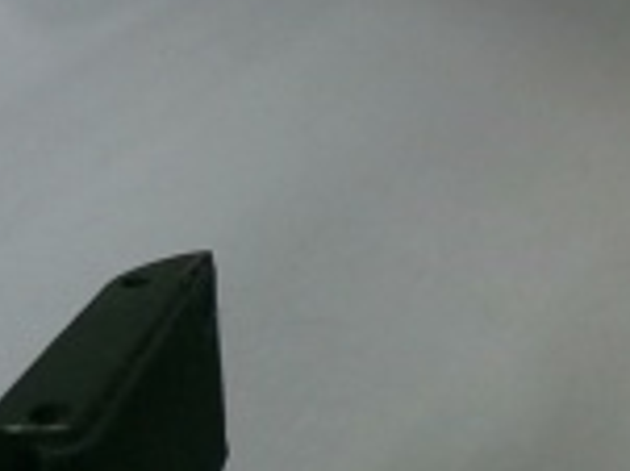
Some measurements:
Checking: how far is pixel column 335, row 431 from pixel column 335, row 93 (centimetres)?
around 8.0cm

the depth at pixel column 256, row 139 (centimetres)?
around 20.4cm

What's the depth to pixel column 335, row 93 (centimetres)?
around 20.7cm

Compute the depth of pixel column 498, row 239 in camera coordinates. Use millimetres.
around 179mm

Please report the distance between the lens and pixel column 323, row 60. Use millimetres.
around 213mm

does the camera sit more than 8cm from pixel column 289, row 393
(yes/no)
yes

